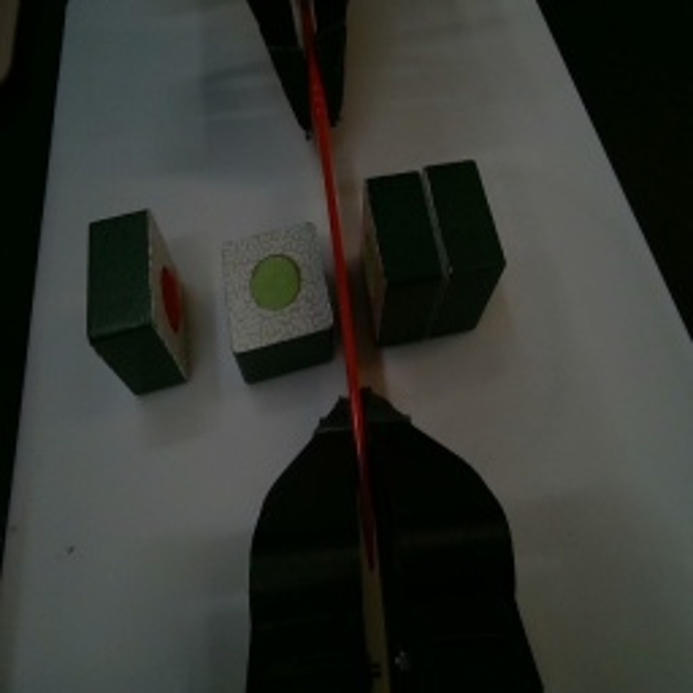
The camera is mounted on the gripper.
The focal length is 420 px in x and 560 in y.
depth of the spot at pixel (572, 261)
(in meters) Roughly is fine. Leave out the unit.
0.17

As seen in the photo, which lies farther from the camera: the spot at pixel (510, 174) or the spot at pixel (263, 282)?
spot at pixel (510, 174)

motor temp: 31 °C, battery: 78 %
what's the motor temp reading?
The motor temp is 31 °C.

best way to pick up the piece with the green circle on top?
Grip it by opposite sides.

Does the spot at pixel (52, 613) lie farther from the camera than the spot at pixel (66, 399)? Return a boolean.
false

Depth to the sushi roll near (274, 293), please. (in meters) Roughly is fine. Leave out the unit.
0.14

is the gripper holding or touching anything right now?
It appears to be holding a thin, red object seen edge-on between its dark fingers.

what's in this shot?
Dark green blocks that look like toy sushi pieces sit on a white surface, with dark gripper fingers and a thin red object above them.

